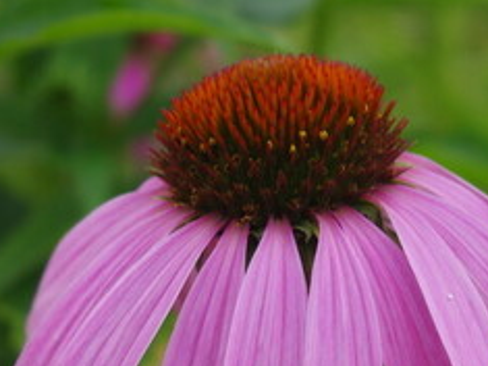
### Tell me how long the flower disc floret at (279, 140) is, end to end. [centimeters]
3.3 cm

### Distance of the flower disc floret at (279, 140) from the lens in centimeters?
26.9 cm

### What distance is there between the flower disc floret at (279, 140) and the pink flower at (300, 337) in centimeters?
3.7 cm

